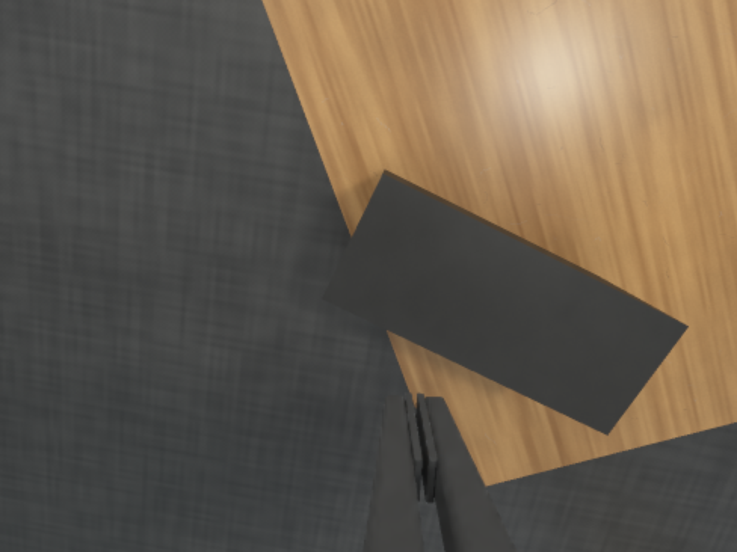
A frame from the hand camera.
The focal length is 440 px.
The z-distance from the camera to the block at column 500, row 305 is 14.3 cm.
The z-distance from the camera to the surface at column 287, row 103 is 19.0 cm.
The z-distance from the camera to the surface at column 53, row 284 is 21.7 cm.
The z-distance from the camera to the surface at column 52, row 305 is 22.0 cm.
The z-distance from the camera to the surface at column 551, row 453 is 22.7 cm.
